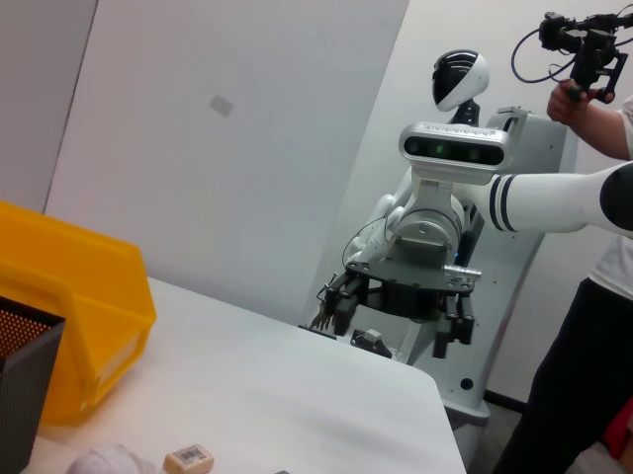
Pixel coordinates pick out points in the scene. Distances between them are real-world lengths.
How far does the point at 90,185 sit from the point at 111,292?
0.352 meters

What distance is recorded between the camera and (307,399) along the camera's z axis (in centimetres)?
64.4

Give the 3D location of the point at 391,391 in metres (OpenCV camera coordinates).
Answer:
(0.099, 0.186, 0.739)

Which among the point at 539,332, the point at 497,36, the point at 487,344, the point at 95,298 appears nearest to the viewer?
the point at 95,298

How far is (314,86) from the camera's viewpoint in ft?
2.719

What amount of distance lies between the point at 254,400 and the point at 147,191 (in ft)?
1.259

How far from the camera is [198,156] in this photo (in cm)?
84.6

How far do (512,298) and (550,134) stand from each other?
0.511 m

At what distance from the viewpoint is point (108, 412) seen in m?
0.503

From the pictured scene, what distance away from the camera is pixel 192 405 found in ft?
1.821

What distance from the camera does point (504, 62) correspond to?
2479 mm

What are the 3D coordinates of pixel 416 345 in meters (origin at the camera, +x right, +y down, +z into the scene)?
(0.362, 0.358, 2.046)

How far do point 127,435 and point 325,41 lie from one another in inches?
22.33

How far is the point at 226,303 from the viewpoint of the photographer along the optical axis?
85.6cm

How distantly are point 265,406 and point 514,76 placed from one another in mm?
2244

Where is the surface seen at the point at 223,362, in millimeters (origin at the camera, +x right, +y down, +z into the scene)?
(-95, 136, 662)

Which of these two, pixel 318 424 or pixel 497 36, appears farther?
pixel 497 36

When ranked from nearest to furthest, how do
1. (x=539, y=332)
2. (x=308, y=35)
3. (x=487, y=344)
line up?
(x=308, y=35) < (x=487, y=344) < (x=539, y=332)

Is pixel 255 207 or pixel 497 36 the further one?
pixel 497 36

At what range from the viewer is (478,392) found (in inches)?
74.46

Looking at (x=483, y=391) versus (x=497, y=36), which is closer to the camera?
(x=483, y=391)

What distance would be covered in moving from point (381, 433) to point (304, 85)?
1.532 ft

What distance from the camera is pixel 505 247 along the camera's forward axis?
1.882 meters
